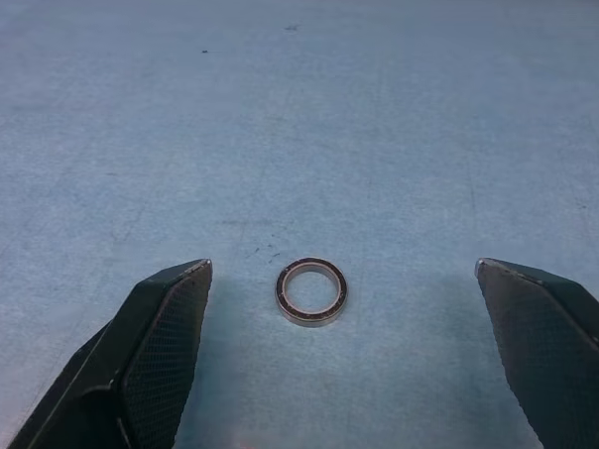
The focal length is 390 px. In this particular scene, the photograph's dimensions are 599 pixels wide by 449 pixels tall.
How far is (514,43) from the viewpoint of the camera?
0.723ft

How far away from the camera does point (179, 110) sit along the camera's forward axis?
0.571 ft

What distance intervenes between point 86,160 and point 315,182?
0.09m

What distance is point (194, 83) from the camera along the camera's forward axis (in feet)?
0.62

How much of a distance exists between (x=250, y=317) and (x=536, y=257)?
0.10 metres

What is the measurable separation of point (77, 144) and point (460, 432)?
16.8cm

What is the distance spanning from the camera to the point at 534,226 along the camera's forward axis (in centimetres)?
13.7

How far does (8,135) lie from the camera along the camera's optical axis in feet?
0.53

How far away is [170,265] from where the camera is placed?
124 millimetres

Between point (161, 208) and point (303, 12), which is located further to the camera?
point (303, 12)

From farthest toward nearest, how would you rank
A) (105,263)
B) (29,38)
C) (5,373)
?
(29,38), (105,263), (5,373)

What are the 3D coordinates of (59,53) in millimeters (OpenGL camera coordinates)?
(-125, 90, -202)

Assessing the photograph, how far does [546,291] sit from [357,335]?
0.05 metres

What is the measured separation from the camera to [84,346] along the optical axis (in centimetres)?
6.4

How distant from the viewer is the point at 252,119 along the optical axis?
0.561 feet

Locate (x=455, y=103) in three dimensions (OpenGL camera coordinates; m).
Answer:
(0.073, 0.057, -0.182)

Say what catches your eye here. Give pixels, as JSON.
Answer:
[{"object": "small metal ring", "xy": [312, 291]}]

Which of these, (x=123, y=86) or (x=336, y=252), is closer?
(x=336, y=252)
